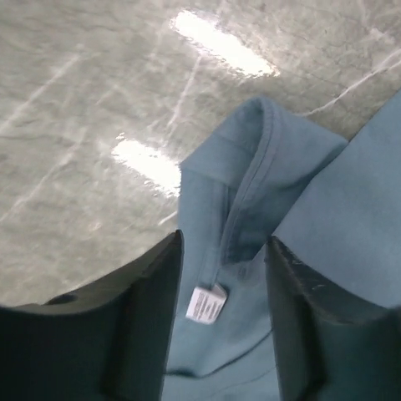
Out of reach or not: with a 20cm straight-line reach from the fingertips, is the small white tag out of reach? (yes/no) no
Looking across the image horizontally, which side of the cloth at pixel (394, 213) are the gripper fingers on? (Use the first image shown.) left
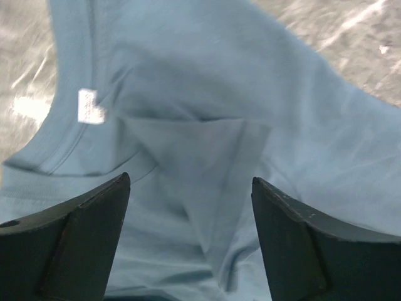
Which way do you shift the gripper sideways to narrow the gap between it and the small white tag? left
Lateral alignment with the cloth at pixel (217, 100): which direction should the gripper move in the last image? right
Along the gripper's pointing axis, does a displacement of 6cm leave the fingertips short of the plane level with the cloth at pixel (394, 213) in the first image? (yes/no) no
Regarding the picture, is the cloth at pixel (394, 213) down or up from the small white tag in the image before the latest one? up
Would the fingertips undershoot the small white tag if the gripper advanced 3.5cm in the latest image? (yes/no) yes
